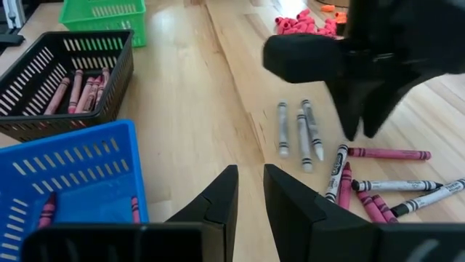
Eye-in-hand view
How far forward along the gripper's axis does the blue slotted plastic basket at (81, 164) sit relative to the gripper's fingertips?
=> Estimated 3.1 inches.
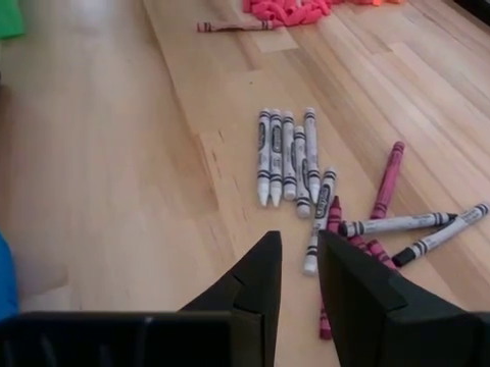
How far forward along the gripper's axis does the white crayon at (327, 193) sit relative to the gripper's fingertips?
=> Estimated 4.4 inches.
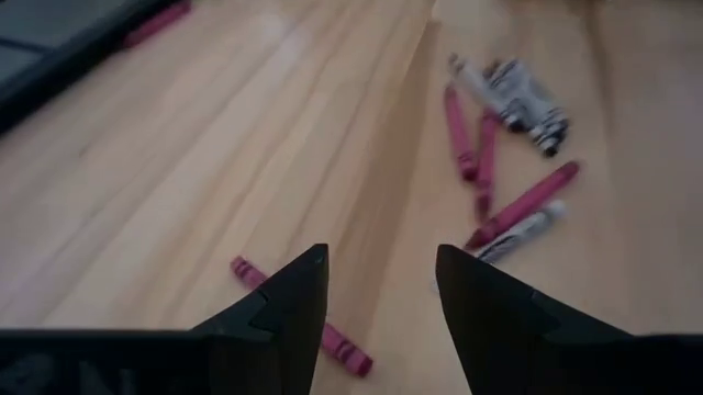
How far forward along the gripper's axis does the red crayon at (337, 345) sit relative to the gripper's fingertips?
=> Estimated 1.0 inches.
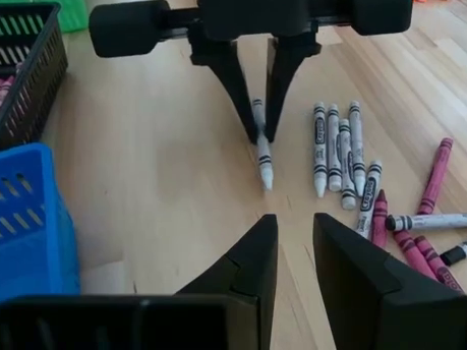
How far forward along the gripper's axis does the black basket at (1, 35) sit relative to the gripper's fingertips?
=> Estimated 7.9 inches.
